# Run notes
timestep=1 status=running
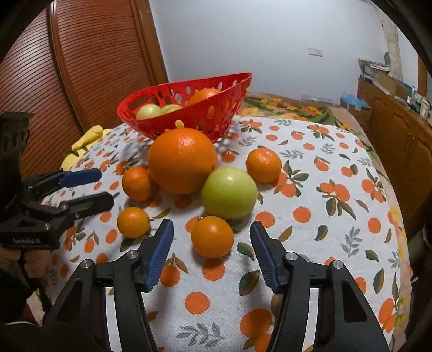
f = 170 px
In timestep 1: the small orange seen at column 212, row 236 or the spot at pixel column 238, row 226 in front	small orange seen at column 212, row 236
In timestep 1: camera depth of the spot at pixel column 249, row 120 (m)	0.327
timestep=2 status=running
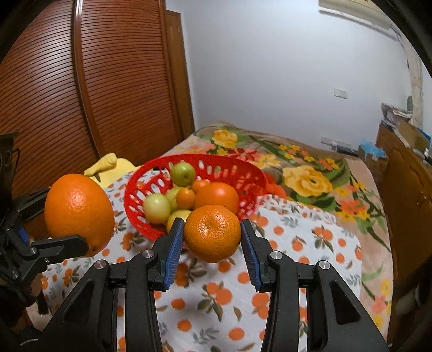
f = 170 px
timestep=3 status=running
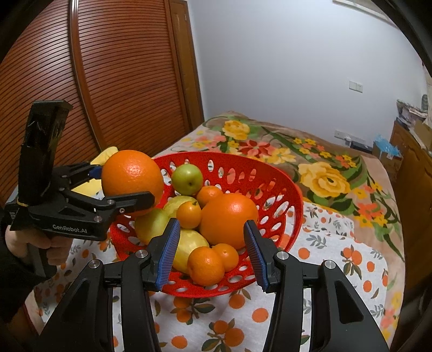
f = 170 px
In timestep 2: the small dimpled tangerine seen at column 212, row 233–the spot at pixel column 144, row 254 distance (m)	0.045
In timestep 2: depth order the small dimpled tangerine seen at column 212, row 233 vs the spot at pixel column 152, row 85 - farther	spot at pixel column 152, row 85
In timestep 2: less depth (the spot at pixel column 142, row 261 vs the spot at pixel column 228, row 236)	spot at pixel column 142, row 261
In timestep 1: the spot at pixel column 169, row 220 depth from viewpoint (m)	0.114
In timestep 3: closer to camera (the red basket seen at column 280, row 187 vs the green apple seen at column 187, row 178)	red basket
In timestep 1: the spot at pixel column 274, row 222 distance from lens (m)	0.156
